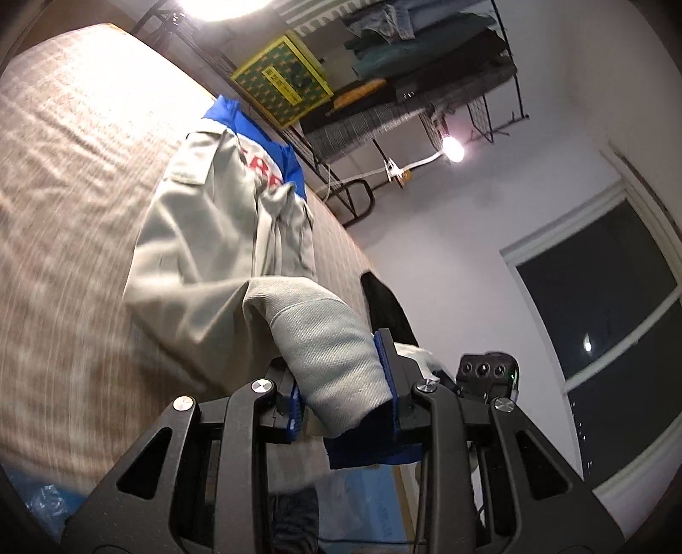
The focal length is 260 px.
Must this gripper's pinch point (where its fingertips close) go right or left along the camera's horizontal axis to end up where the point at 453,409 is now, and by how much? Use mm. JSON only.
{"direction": "right", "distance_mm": 34}

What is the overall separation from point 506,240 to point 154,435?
1587 mm

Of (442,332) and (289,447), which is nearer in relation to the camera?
(289,447)

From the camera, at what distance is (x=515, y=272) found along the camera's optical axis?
1.264 metres

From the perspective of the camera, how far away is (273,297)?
102mm

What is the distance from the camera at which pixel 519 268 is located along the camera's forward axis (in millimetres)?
1257

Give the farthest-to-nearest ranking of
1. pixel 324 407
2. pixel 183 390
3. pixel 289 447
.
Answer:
pixel 289 447 > pixel 183 390 > pixel 324 407

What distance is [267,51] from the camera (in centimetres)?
66.4

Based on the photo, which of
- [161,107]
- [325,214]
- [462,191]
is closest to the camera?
[161,107]

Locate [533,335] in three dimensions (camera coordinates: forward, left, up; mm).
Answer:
(1008, -953, -323)

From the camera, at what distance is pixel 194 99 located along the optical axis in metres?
0.340

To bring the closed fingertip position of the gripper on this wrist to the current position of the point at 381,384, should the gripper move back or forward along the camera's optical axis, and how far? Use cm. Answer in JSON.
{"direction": "back", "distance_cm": 4.8}

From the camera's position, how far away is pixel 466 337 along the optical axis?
1184mm

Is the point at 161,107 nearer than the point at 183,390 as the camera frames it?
No

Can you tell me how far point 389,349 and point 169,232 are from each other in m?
0.207

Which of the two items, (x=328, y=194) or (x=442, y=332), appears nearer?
(x=442, y=332)

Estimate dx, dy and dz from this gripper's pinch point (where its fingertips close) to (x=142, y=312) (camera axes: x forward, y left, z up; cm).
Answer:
(1.7, 14.3, 0.4)

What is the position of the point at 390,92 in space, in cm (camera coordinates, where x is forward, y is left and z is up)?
(84.4, -19.3, 69.7)

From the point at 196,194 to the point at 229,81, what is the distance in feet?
2.802

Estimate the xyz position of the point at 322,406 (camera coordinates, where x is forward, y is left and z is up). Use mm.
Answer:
(80, 6, -46)

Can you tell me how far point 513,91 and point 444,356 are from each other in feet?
5.537

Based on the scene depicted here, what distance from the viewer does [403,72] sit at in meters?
0.695

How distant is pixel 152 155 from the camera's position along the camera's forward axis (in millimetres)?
223

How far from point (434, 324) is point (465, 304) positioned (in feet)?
0.651

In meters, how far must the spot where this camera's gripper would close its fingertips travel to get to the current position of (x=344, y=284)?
0.449

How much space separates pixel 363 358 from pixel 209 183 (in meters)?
0.261

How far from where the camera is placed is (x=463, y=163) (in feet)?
5.354
